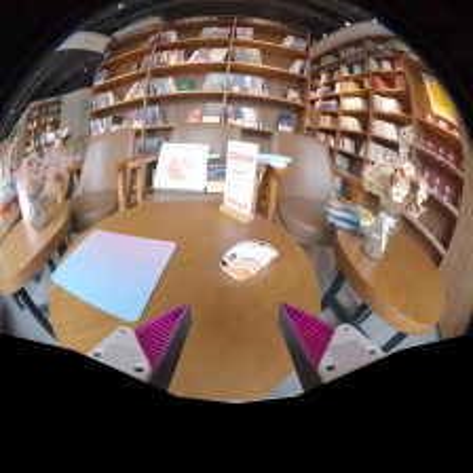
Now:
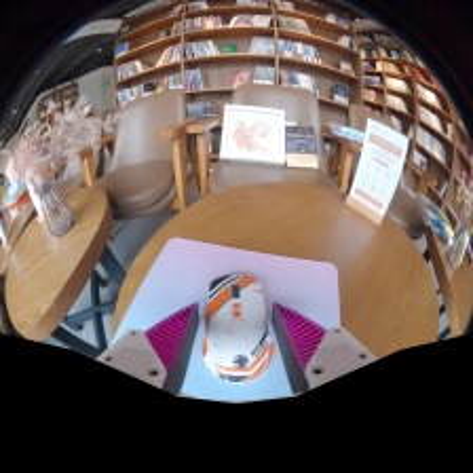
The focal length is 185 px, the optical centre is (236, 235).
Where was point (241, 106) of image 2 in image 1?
[175, 144]
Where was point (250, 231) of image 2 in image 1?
[135, 227]
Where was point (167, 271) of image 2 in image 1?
[87, 244]
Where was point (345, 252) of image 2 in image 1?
[192, 238]
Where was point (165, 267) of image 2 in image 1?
[87, 242]
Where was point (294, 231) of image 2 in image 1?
[162, 227]
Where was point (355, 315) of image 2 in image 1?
[178, 272]
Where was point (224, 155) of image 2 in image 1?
[158, 185]
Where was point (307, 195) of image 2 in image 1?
[188, 207]
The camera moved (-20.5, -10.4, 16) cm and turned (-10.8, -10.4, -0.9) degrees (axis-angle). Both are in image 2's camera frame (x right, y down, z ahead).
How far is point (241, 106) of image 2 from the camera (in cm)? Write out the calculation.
Match in image 1: (175, 144)
Lens distortion: too large to triangulate
Depth by eye ≈ 70.7 cm
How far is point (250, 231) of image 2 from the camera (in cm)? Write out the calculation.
Match in image 1: (135, 227)
Lens distortion: too large to triangulate
Depth by eye ≈ 30.5 cm
